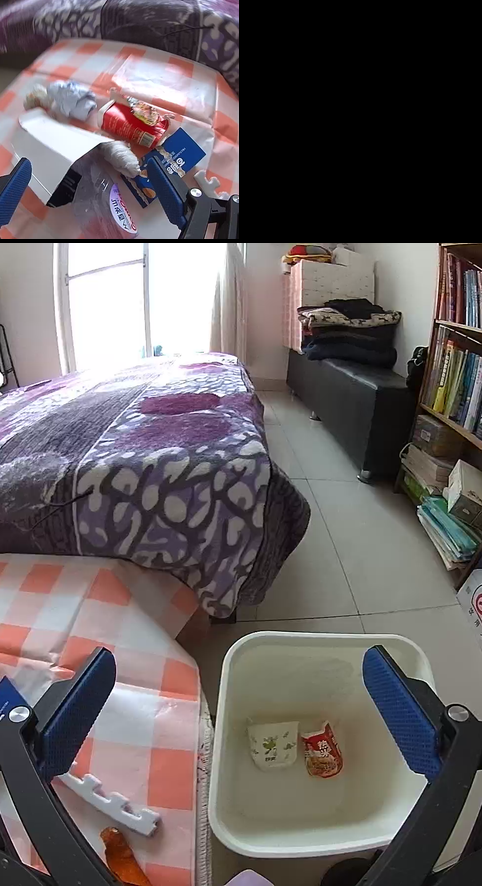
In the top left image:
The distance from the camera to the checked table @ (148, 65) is 32 cm.
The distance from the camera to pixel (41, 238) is 16 cm.
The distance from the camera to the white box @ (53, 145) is 17 cm.
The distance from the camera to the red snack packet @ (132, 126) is 21 cm.
